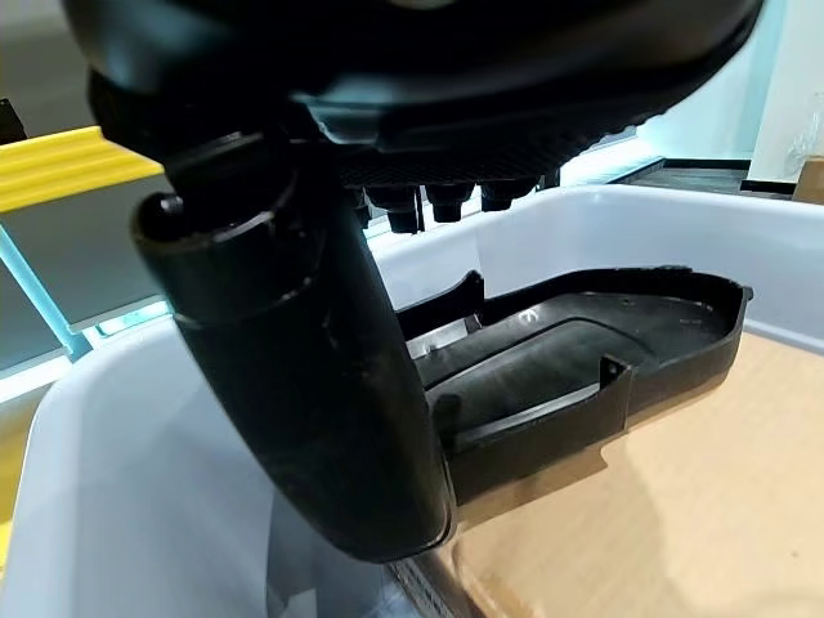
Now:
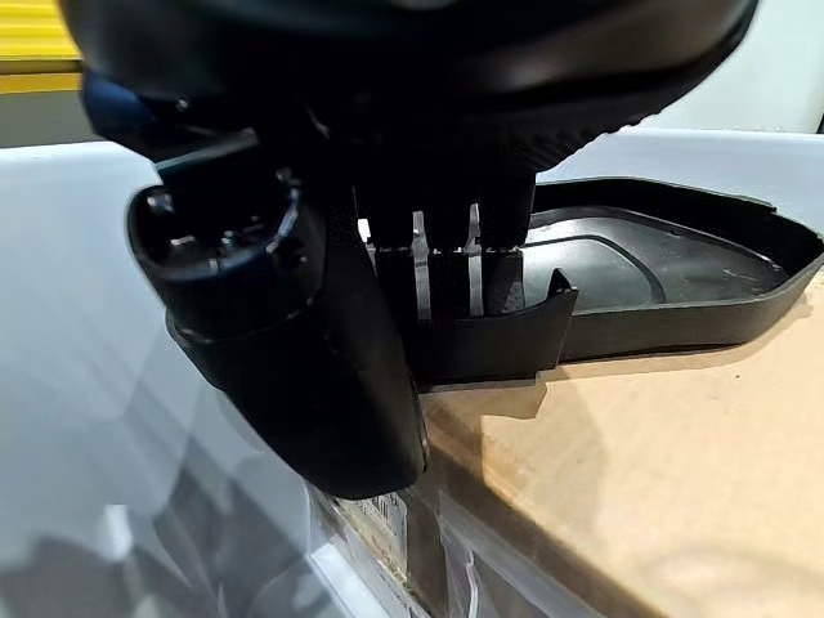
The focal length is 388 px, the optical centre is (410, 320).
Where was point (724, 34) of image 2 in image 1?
on the gripper
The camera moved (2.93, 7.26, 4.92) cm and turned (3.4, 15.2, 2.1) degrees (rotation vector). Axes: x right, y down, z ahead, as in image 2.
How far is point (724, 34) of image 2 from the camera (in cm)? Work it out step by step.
Match in image 1: it moves with the camera, so can't triangulate
Estimated depth ≈ 4.4 cm
